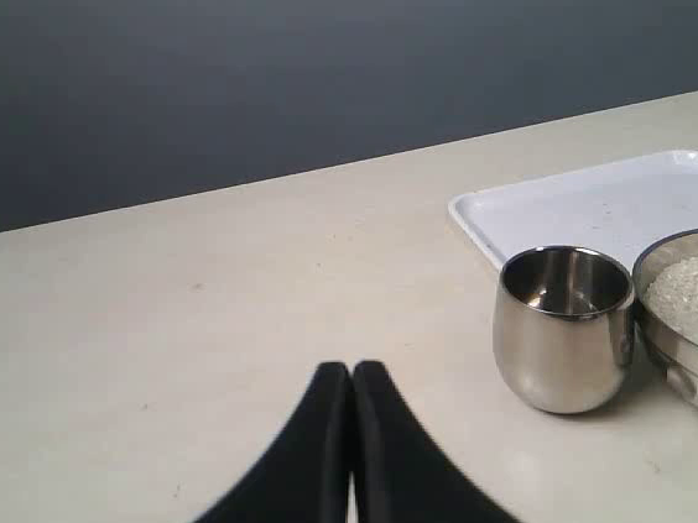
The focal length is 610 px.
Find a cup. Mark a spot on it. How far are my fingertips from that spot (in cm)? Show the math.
Where the fingertips would meet: pixel (351, 408), depth ≈ 12.0 cm
Cup: pixel (564, 329), depth ≈ 32.4 cm
Forward = object depth - fingertip depth = 32.4 - 12.0 = 20.4 cm
Right of the fingertips ≈ 11.6 cm
Down from the fingertips ≈ 1.2 cm
Distance = √(forward² + right² + down²) = √(20.4² + 11.6² + 1.2²) = 23.5 cm
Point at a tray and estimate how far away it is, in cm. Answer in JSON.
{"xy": [594, 207], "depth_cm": 57.3}
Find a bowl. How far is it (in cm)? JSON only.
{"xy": [693, 360], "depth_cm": 32.1}
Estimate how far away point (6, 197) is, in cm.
89.1
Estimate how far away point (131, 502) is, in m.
0.346
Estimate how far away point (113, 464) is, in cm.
37.2
